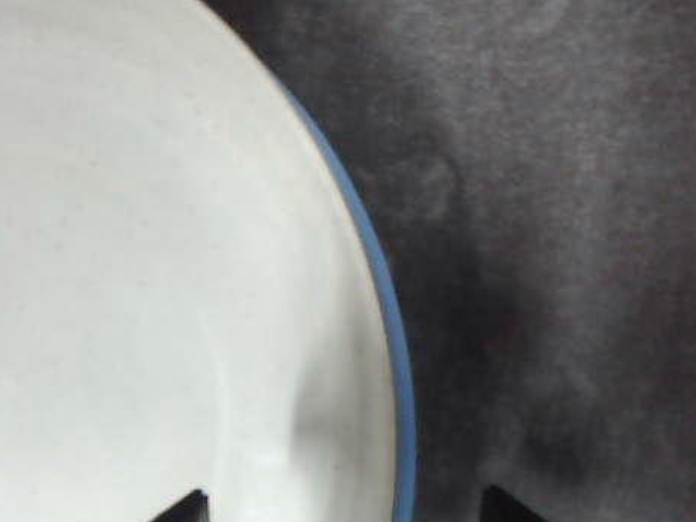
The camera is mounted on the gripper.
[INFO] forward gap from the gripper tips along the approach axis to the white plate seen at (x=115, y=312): 5.2 centimetres
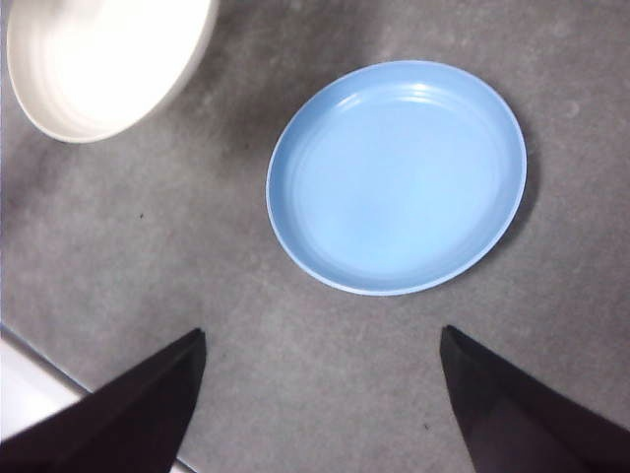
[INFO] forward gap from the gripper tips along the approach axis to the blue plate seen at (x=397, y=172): 25.1 centimetres
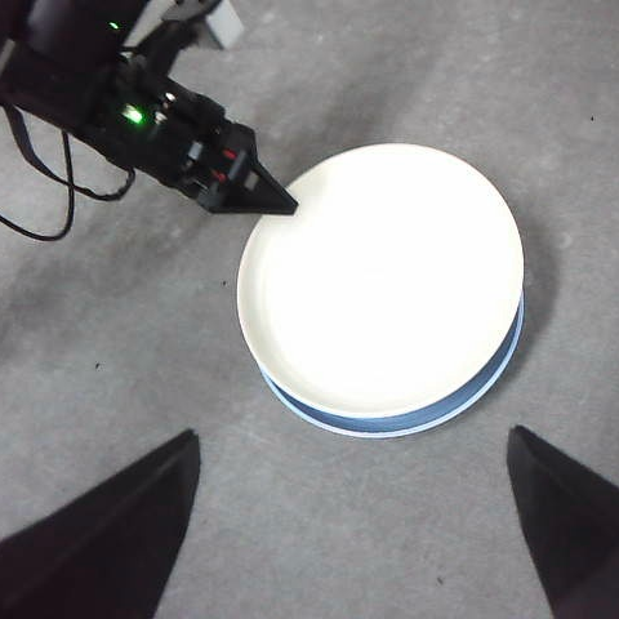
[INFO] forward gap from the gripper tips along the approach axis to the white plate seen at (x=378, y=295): 28.1 centimetres
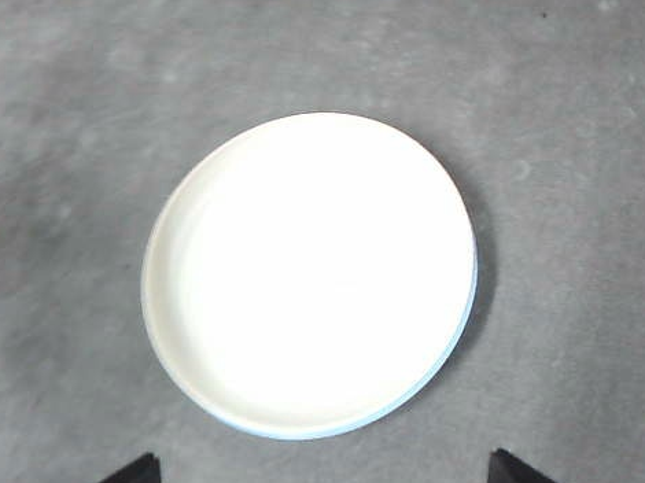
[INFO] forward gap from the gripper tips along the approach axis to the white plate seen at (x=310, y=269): 27.8 centimetres
